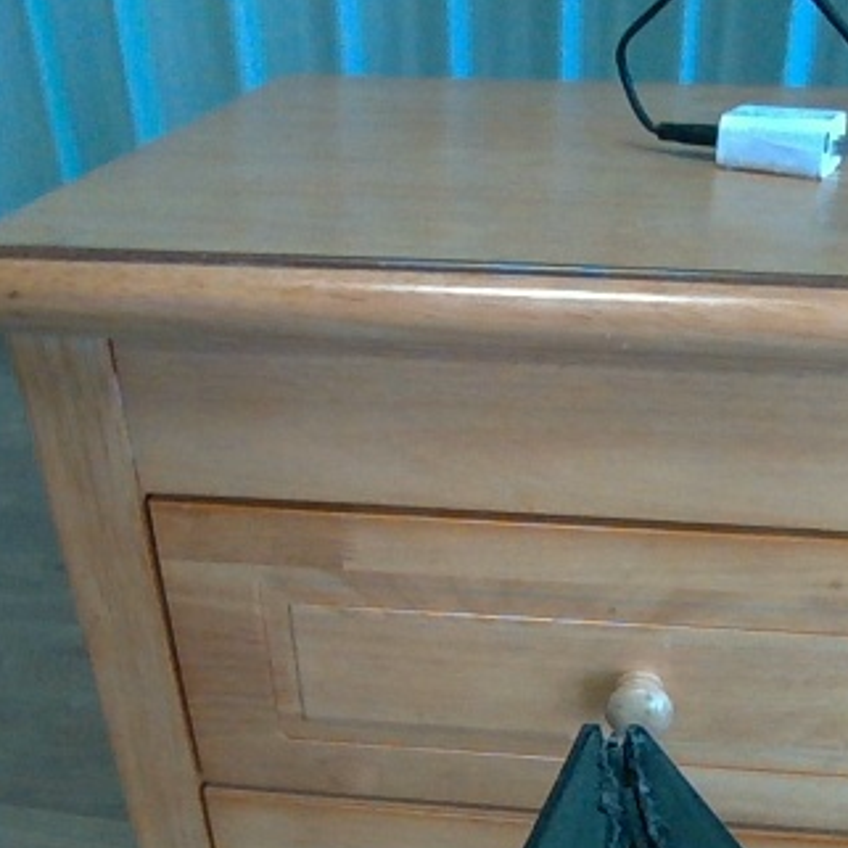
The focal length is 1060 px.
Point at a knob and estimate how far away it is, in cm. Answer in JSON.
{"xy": [640, 698], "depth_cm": 38.2}
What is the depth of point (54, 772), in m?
0.812
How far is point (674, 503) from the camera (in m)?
0.358
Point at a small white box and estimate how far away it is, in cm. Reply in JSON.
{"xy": [780, 143], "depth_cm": 42.1}
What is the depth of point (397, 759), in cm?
43.5
